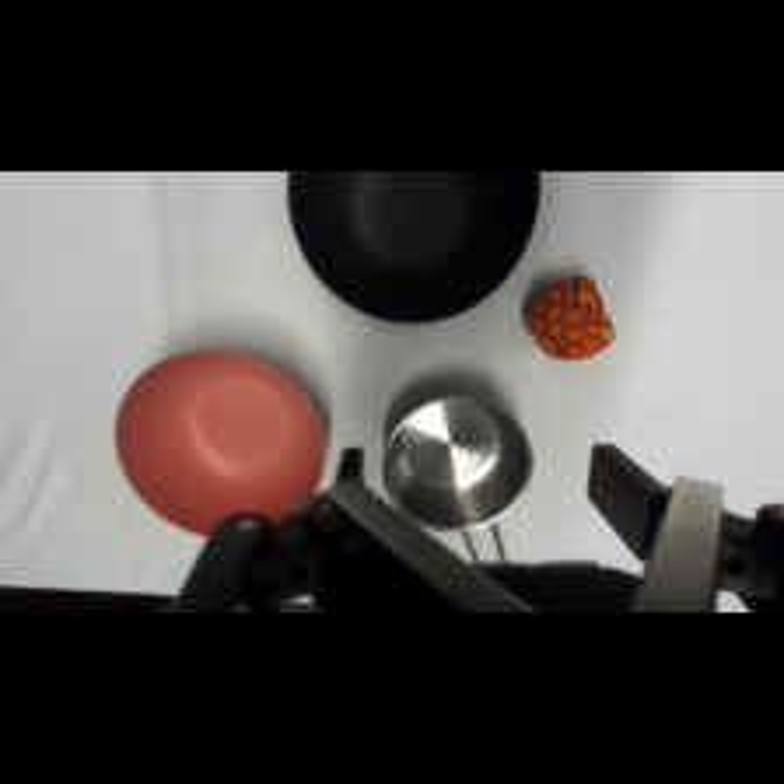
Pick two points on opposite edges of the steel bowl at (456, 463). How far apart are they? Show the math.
Actual span: about 12.8 cm
Edges: (408, 417), (505, 513)
Span in the image = sqrt((505 - 408)^2 + (513 - 417)^2) = 136 px
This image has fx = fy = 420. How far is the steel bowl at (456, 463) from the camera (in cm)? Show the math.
Distance from the camera = focal length * actual span / span in the image = 420 * 12.8 / 136 = 39.5 cm
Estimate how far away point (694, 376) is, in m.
0.394
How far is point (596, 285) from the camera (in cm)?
36.9
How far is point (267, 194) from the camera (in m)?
0.347
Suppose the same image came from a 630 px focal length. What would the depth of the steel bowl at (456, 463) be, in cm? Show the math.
Distance from the camera = focal length * actual span / span in the image = 630 * 12.8 / 136 = 59.3 cm
